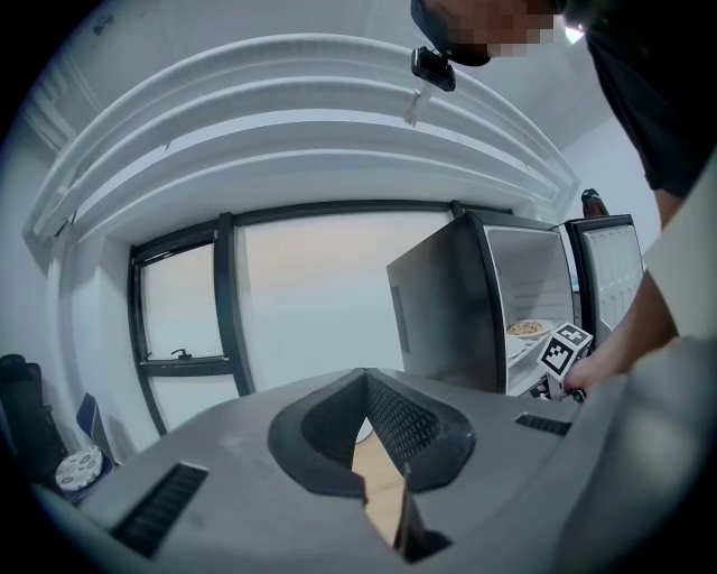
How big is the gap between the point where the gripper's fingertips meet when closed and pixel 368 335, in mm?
896

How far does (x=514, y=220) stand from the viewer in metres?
0.222

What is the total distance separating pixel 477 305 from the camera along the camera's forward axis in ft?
0.689

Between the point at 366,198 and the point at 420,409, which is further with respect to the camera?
the point at 366,198

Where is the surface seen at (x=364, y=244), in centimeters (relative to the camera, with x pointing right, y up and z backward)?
(1.9, 26.3, -105.5)

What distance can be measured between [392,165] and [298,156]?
0.511 m

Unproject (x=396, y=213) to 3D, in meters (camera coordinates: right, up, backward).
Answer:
(0.244, 0.518, -1.138)

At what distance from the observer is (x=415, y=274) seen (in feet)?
1.192

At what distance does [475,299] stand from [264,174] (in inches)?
38.10

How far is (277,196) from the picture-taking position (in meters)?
0.846

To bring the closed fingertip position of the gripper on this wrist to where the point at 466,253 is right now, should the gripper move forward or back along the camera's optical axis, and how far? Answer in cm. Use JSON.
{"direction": "forward", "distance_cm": 10.7}

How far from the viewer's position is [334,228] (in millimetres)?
1031

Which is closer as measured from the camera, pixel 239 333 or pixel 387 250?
pixel 239 333

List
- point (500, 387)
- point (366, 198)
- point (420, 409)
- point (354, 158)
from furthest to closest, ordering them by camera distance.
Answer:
point (366, 198) > point (354, 158) > point (500, 387) > point (420, 409)

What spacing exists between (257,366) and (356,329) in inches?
24.54

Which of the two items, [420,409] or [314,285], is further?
[314,285]

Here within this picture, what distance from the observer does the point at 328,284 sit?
3.194 ft

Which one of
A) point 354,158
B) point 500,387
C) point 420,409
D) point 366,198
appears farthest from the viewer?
point 366,198

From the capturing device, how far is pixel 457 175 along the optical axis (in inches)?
37.28

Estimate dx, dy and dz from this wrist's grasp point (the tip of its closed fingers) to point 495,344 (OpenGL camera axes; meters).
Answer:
(0.171, -0.025, -0.075)

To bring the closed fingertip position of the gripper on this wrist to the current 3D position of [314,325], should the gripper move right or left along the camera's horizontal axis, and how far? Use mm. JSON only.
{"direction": "left", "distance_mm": 275}

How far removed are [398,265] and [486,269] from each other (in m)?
0.259

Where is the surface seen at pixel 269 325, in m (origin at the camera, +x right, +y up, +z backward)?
(-0.521, -0.223, -0.877)

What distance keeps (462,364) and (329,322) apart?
2.567ft

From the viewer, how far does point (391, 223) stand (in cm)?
111.9

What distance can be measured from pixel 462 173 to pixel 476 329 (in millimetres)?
1266

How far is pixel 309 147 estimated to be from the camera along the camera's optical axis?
0.734 meters
